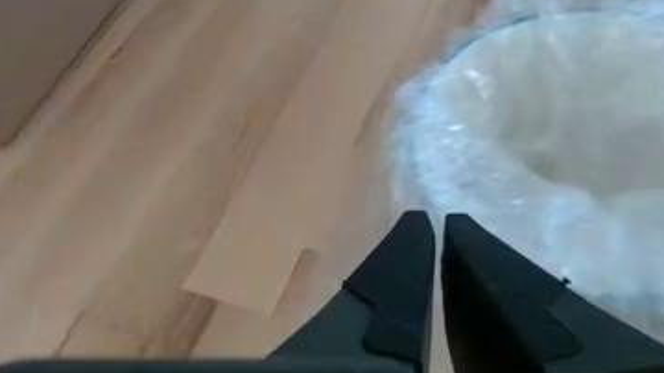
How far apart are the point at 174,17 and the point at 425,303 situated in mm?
349

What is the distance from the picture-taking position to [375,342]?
0.062 metres

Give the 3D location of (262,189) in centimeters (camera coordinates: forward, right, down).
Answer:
(28.1, -3.1, 0.1)

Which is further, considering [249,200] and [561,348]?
[249,200]

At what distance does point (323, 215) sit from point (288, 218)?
1.6 centimetres

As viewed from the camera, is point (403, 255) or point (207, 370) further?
point (403, 255)

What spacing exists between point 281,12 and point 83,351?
0.212 meters

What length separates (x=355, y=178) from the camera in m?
0.272

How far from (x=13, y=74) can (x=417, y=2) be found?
22.5 cm

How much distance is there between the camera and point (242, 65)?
338mm

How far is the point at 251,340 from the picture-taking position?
0.239 m

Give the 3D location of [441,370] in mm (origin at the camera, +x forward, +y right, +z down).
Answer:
(214, 39, 65)

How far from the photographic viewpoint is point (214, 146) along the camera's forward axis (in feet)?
1.002

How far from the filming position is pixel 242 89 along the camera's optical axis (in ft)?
1.067

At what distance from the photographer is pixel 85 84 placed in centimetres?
36.0

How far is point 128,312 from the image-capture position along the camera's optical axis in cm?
26.0

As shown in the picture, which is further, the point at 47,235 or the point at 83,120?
the point at 83,120

